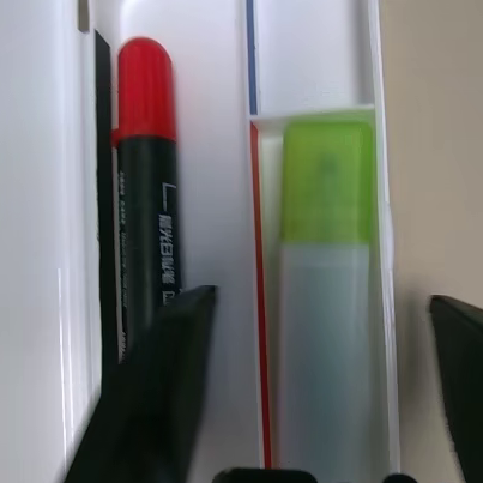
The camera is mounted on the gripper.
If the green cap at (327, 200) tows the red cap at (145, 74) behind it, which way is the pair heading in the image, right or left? Right
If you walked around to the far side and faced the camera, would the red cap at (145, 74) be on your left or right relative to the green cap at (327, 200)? Right
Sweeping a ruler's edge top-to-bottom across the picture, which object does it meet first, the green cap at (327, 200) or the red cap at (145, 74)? The red cap
